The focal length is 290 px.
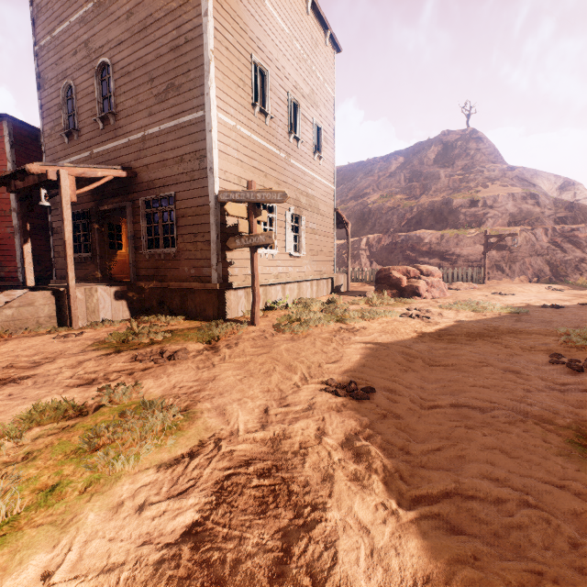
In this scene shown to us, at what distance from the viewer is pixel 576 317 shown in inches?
294

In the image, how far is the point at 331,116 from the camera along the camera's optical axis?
1312 centimetres

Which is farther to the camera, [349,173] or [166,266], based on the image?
[349,173]

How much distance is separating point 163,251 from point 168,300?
4.44ft

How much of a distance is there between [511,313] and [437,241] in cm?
1417

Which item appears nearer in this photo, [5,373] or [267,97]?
[5,373]

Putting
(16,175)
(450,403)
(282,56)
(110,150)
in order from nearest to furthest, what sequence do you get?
(450,403), (16,175), (110,150), (282,56)

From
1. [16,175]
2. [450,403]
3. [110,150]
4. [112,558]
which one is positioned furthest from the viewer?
[110,150]

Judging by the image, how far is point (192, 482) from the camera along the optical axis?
2078mm

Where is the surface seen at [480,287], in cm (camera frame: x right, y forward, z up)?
(974, 1532, 31)

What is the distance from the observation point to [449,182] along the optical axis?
106 feet

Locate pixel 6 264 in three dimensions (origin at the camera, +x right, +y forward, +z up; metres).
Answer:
(-11.23, 11.50, 1.13)

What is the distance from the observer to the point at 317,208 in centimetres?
1214

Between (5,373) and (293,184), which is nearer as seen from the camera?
(5,373)

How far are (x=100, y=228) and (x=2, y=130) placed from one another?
259 inches

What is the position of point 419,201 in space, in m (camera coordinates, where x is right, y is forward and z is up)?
(13.03, 30.33, 9.52)

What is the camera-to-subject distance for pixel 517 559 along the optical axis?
4.98 ft

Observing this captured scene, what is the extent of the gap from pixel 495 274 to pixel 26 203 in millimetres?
22035

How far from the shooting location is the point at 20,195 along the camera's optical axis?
25.4 feet

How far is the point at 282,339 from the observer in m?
5.50

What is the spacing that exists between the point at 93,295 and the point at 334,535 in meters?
7.97

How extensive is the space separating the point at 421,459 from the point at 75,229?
1229 cm

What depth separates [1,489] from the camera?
1.92 m
